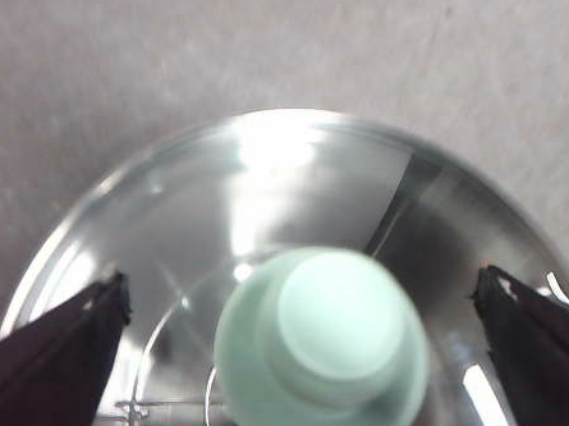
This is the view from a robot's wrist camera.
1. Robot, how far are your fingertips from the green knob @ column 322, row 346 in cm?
1.3
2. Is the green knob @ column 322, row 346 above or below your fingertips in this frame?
below
